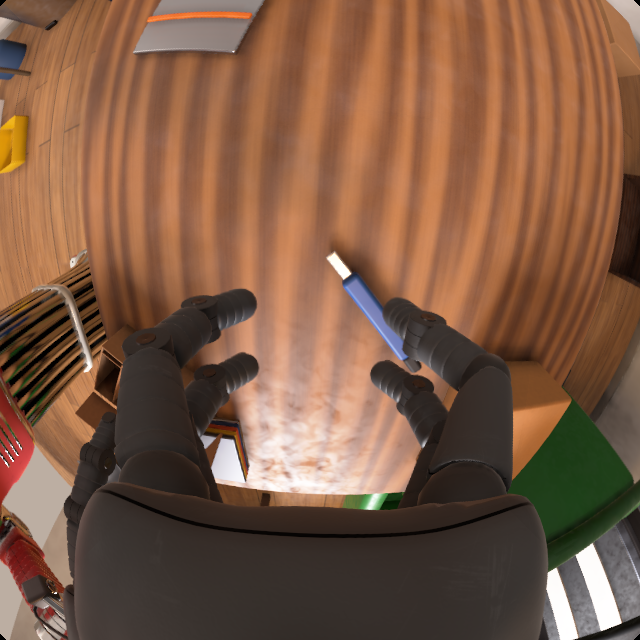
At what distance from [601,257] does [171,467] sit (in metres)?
0.525

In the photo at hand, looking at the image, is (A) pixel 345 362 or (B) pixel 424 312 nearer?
(B) pixel 424 312

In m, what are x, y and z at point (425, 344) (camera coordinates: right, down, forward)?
(0.039, 0.009, 0.095)

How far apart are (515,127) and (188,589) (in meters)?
0.382

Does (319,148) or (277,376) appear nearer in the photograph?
(319,148)

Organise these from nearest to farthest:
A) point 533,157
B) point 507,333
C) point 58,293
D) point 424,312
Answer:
point 424,312
point 533,157
point 507,333
point 58,293

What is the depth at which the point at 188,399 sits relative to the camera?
10.2 centimetres

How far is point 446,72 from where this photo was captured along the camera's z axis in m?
0.172

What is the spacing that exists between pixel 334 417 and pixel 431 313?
29.7 cm

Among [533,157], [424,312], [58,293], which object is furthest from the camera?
[58,293]

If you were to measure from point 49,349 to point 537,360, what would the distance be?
99.3cm

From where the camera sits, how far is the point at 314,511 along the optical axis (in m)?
0.034

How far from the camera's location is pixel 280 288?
0.283 meters

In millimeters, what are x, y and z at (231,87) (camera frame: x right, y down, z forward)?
(-88, -230, 187)

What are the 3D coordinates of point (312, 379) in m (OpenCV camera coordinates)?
(-0.010, 0.075, 0.337)

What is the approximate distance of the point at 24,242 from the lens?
86.6 centimetres

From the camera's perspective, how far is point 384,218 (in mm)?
249

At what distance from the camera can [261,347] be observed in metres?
0.316

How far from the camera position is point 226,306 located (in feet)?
0.360

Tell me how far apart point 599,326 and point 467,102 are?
1.918 meters

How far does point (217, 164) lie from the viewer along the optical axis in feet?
0.736

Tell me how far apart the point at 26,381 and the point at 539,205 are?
93.2 cm

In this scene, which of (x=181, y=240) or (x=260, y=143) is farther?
(x=181, y=240)
